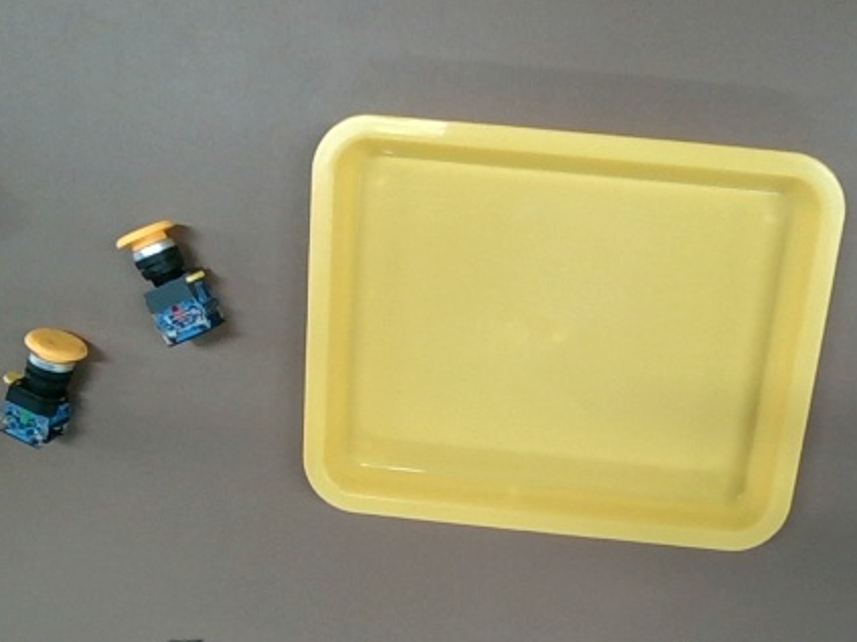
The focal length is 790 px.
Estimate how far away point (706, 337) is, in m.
0.531
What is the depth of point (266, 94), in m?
0.511
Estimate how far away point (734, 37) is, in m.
0.487
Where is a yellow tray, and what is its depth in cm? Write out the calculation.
Position in the image: (572, 327)
Endpoints: (306, 306), (818, 357)
Apparent size = sqrt((818 - 306)^2 + (357 - 306)^2) = 515 px
Physical size ≈ 33.3 cm
Distance from the camera = focal length * physical size / apparent size = 790 * 33.3 / 515 = 51.1 cm
